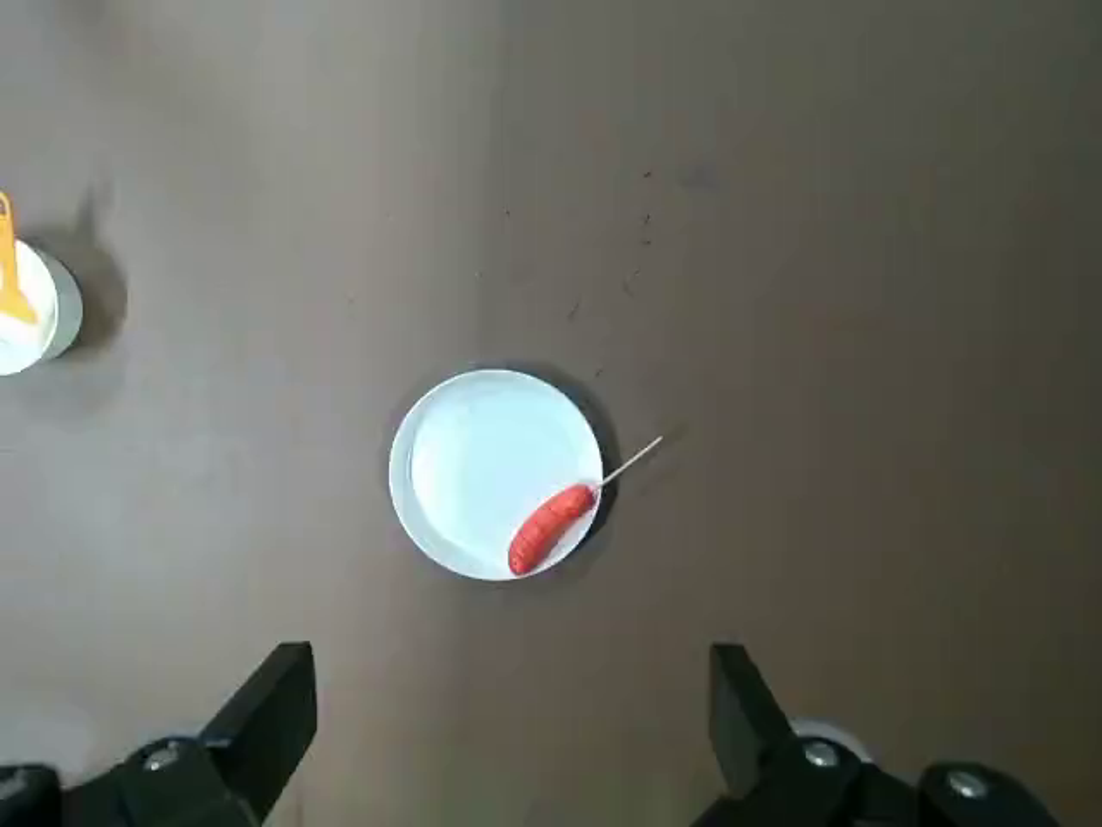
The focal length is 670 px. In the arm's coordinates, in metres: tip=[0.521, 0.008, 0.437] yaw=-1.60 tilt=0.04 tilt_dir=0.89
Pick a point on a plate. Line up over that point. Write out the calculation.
Plate: at (472, 466)
Spot straight below the gripper: (561, 434)
Offset right in the image ≈ -0.078 m
Offset up in the image ≈ -0.028 m
Image right, in the arm's axes = (cos(yaw), sin(yaw)) = (cos(-1.60), sin(-1.60)) = (-0.029, -1.000)
Image up, in the arm's axes = (-sin(yaw), cos(yaw)) = (1.000, -0.029)
Move = offset right · image right + offset up · image up = -0.078 · (-0.029, -1.000) + (-0.028) · (1.000, -0.029) = (-0.026, 0.079) m
New position = tip + move = (0.521, 0.008) + (-0.026, 0.079) = (0.495, 0.087) m
Length of the move = √((-0.026)² + 0.079²) = 0.083 m
Lined up already (within 0.02 m)? 0.083 ≥ 0.02, so no
